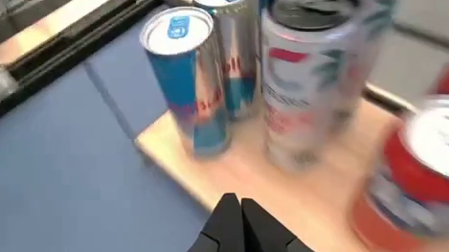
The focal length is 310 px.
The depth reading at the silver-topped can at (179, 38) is 8.4 inches.
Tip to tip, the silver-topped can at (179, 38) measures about 5.4 inches.
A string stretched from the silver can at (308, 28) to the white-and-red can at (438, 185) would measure 4.2 inches.
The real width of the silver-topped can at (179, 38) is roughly 1.9 inches.
